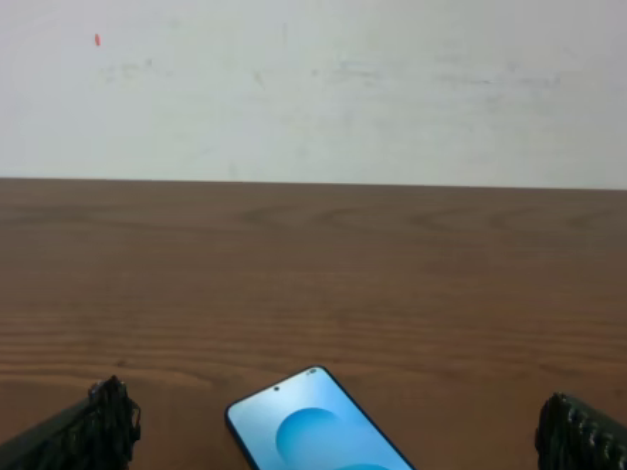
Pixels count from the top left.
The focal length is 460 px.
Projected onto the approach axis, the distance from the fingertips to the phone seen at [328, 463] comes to 0.113 meters.
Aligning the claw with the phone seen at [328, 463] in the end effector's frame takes 0.004 meters to the left and 0.149 meters down.
